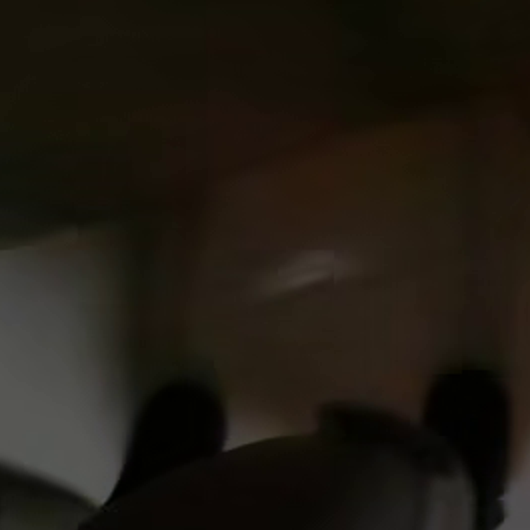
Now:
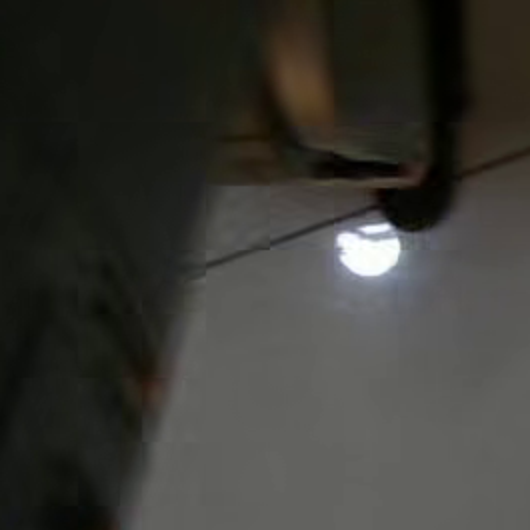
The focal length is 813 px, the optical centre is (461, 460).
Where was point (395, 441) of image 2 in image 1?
out of view
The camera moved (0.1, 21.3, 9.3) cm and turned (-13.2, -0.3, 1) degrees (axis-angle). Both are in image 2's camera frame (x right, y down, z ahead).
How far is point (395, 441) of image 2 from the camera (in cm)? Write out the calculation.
Same point in image 1: out of view, so can't triangulate
Depth by eye ≈ 62.7 cm
